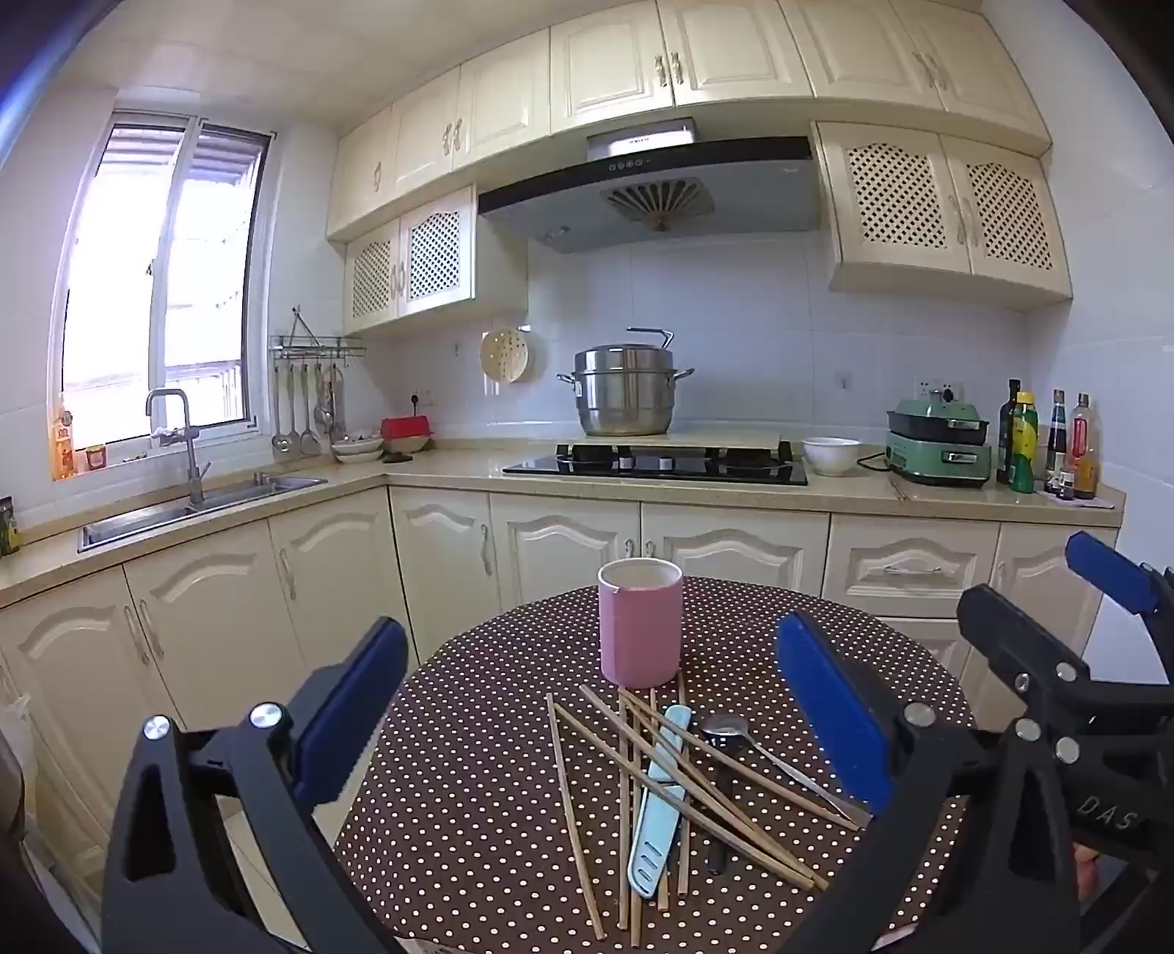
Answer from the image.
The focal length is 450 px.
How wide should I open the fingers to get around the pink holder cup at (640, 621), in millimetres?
About 78 mm
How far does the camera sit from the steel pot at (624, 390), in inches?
About 46.5 in
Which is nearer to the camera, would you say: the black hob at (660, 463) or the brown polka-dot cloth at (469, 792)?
The brown polka-dot cloth
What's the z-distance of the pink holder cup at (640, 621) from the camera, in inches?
About 15.7 in
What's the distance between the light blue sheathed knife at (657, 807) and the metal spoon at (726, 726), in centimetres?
About 10.7 cm
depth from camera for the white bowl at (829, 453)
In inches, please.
About 37.7 in
